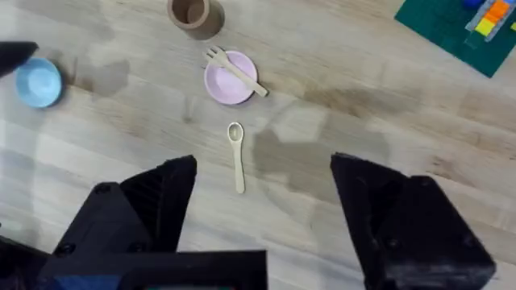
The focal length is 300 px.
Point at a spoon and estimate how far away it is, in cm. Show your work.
Position in the image: (235, 129)
Edge pixels: (236, 122), (237, 192)
Apparent span = √((237 - 236)² + (192 - 122)²) = 70 px
Actual span ≈ 10.9 cm
Distance = focal length · actual span / apparent span = 300 · 10.9 / 70 = 46.7 cm
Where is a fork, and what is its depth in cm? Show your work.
Position in the image: (215, 55)
Edge pixels: (207, 49), (267, 90)
Apparent span = √((267 - 207)² + (90 - 49)²) = 73 px
Actual span ≈ 11.2 cm
Distance = focal length · actual span / apparent span = 300 · 11.2 / 73 = 46.0 cm
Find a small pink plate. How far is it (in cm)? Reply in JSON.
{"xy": [228, 89], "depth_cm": 44.5}
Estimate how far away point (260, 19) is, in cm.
43.9
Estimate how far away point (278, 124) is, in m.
0.449
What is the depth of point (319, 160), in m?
0.448
